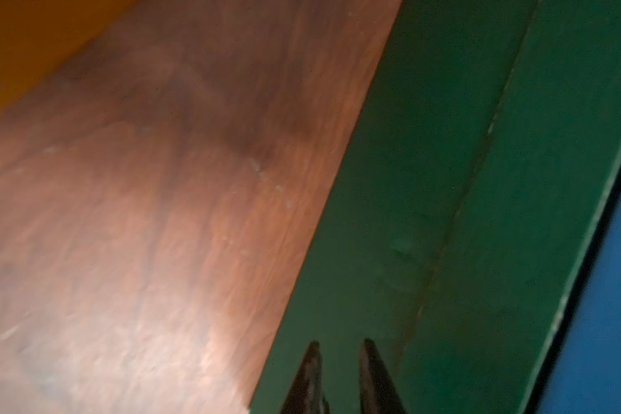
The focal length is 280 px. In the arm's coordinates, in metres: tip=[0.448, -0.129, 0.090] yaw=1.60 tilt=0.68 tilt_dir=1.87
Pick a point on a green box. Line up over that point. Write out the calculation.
Green box: at (469, 148)
Where the gripper would land: (261, 255)
Error right in the picture ≈ 0.055 m
Error up in the picture ≈ 0.057 m
Picture right, in the arm's axes = (cos(yaw), sin(yaw)) = (cos(1.60), sin(1.60)) = (-0.029, 1.000)
Picture up, in the arm's axes = (-sin(yaw), cos(yaw)) = (-1.000, -0.029)
Move = error right × picture right + error up × picture up = 0.055 × (-0.029, 1.000) + 0.057 × (-1.000, -0.029) = (-0.059, 0.053) m
Target = tip + move = (0.448, -0.129) + (-0.059, 0.053) = (0.389, -0.076) m
Length of the move = √((-0.059)² + 0.053²) = 0.079 m
Already lined up (within 0.02 m)? 0.079 ≥ 0.02, so no
